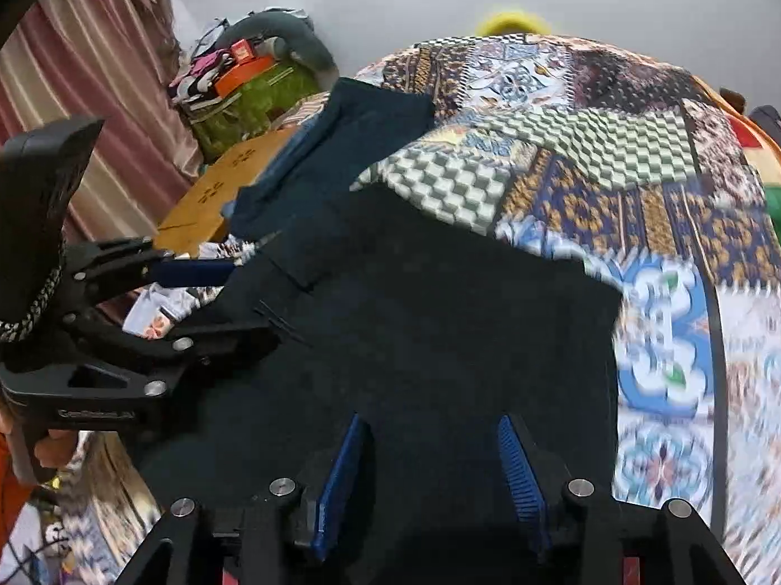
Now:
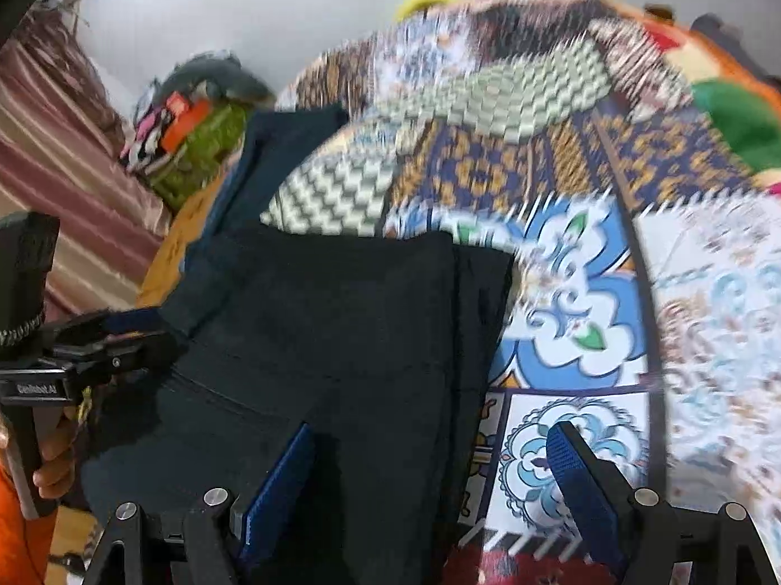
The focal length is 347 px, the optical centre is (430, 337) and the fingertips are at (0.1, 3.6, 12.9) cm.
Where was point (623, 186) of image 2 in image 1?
[704, 259]
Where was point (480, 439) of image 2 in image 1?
[594, 440]
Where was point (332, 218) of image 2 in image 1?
[443, 209]
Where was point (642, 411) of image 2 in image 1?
[711, 437]
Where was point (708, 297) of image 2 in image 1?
[762, 363]
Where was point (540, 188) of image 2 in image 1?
[633, 240]
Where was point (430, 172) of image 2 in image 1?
[541, 196]
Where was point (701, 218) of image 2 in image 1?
[763, 303]
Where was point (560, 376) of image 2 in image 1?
[652, 399]
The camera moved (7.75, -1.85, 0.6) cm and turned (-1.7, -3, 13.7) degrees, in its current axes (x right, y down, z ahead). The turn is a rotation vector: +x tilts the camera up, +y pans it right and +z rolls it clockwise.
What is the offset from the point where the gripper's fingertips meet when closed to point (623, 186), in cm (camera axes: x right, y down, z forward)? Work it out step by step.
Match in image 1: (704, 259)
Lens distortion: too large to triangulate
Depth by eye ~ 18.0 cm
Right of the camera ~ 12.3 cm
Down from the camera ~ -9.6 cm
Offset = (right, down, depth) - fingertips = (12.3, -9.6, 18.0) - (0.1, 3.6, 12.9) = (12.2, -13.2, 5.1) cm
If I closed now, would that point be between the fingertips? no
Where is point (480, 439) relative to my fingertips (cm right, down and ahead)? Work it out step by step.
Match in image 1: (594, 440)
Lens distortion: too large to triangulate
Depth by eye ~ 14.4 cm
Right of the camera ~ 2.2 cm
Down from the camera ~ 4.4 cm
Offset = (right, down, depth) - fingertips = (2.2, 4.4, 14.4) - (0.1, 3.6, 12.9) = (2.1, 0.8, 1.5) cm
If I closed now, would that point be between the fingertips? maybe
